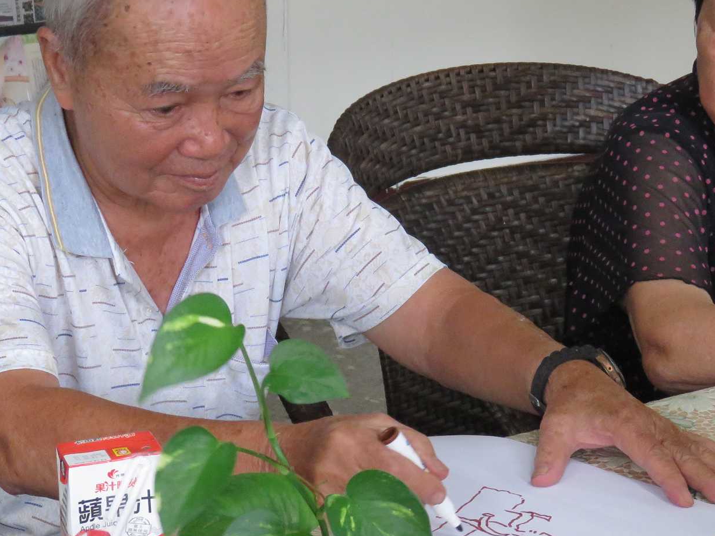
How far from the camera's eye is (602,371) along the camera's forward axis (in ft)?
4.76

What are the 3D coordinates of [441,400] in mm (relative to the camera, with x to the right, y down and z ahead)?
(120, 188, 1923)

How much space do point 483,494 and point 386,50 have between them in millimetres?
2880

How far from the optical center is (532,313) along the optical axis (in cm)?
207

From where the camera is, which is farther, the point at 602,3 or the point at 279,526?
the point at 602,3

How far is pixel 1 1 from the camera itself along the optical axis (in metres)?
3.18

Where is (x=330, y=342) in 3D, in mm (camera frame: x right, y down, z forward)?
(-77, 208, 3801)

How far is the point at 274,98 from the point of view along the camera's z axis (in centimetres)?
386

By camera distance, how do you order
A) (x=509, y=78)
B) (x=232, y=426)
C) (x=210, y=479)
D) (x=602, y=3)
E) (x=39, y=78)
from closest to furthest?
(x=210, y=479) < (x=232, y=426) < (x=509, y=78) < (x=39, y=78) < (x=602, y=3)

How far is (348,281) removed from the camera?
1.72 meters

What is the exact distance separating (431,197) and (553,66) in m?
0.31

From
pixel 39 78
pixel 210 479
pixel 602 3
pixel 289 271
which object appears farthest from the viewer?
pixel 602 3

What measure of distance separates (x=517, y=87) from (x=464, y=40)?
2.14 metres

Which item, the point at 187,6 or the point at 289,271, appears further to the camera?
the point at 289,271

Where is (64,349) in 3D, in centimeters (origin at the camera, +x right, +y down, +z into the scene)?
(-34, 9, 157)

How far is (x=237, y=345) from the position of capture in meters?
0.73

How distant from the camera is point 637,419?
134 cm

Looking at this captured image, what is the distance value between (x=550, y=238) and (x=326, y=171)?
19.1 inches

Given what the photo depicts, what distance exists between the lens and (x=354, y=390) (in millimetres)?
3390

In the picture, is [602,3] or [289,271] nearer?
[289,271]

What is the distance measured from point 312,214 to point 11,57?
1691mm

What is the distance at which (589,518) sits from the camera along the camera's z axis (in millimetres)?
1241

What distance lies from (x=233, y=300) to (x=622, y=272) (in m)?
0.50
